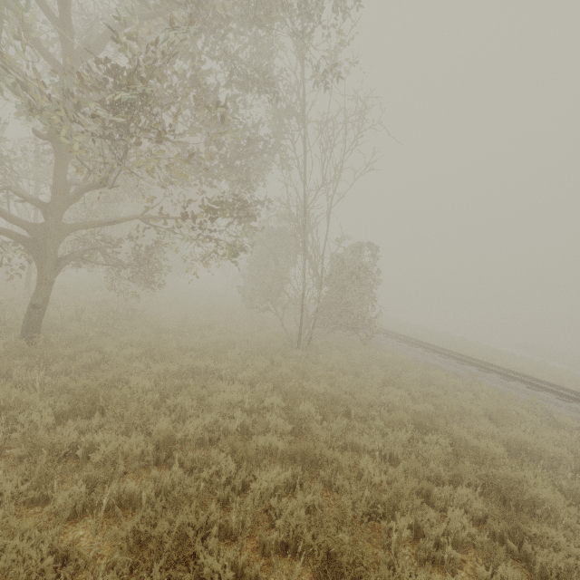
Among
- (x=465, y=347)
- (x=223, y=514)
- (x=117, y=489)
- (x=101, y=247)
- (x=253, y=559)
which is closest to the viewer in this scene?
(x=253, y=559)

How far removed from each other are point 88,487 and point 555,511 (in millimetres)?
6935

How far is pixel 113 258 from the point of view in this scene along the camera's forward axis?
11055 mm

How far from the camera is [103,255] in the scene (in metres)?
10.5

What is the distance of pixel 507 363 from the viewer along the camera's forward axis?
19.7m

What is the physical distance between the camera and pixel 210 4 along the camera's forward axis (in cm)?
702

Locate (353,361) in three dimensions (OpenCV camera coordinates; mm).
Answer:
(2668, 2971, 12109)

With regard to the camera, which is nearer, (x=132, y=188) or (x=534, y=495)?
(x=534, y=495)

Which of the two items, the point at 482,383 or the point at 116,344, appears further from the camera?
the point at 482,383

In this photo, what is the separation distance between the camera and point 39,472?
368 cm

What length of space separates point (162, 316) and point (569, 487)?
1449cm

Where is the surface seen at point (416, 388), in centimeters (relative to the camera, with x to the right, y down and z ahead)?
(466, 362, 1069)

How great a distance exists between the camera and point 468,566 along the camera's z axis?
12.7 ft

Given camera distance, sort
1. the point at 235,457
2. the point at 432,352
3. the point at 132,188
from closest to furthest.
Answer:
the point at 235,457 → the point at 132,188 → the point at 432,352

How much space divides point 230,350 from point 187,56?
29.1 feet

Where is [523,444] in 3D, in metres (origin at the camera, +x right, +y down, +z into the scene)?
(5.37, 3.56, 6.68)

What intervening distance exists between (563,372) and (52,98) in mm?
27709

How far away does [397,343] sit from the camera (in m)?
17.5

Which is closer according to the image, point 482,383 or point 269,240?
point 482,383

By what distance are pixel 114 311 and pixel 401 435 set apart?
1098 cm

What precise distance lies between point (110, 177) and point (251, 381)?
20.7 ft

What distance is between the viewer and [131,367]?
7316 millimetres

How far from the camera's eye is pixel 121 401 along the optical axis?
541 centimetres
